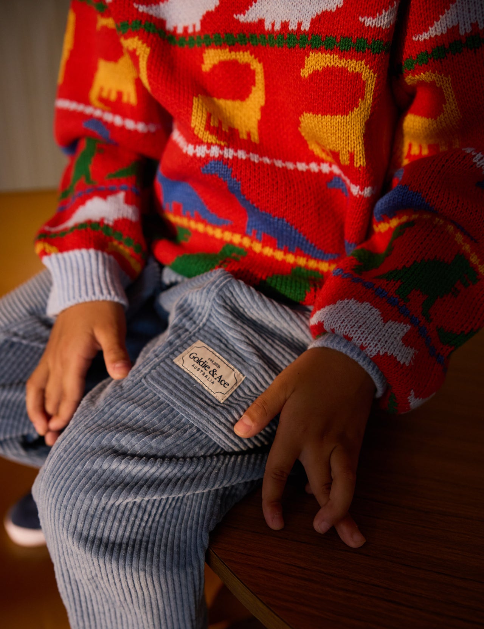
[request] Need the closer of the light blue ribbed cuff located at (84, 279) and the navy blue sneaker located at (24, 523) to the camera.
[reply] The light blue ribbed cuff
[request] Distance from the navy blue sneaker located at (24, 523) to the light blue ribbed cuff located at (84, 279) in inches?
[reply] About 9.8 inches
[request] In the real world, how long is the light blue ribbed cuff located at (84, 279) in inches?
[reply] About 2.4 inches
